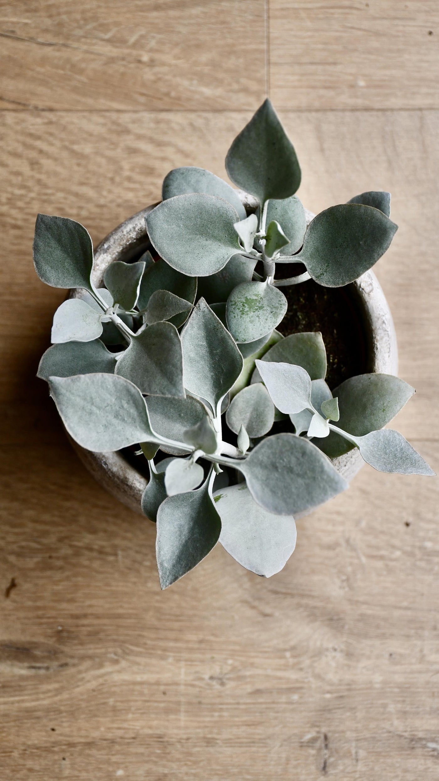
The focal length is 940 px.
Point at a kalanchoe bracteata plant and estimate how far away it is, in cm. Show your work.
Location: (221, 354)
Endpoints: (248, 568), (256, 112)
Apparent span = sqrt((256 - 248)^2 + (568 - 112)^2) = 456 px
Real span ≈ 17.4 cm
Depth = focal length * real span / apparent span = 940 * 17.4 / 456 = 35.9 cm
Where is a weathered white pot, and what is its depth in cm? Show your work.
Location: (362, 298)
Endpoints: (71, 439), (390, 317)
Apparent span = sqrt((390 - 71)^2 + (439 - 317)^2) = 342 px
Real span ≈ 15.0 cm
Depth = focal length * real span / apparent span = 940 * 15.0 / 342 = 41.2 cm
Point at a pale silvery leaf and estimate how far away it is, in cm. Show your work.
Location: (185, 531)
Endpoints: (163, 587), (212, 470)
Apparent span = sqrt((212 - 163)^2 + (587 - 470)^2) = 127 px
Real span ≈ 4.7 cm
Depth = focal length * real span / apparent span = 940 * 4.7 / 127 = 34.8 cm
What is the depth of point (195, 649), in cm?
52.5
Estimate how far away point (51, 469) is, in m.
0.53
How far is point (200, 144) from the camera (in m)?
0.53
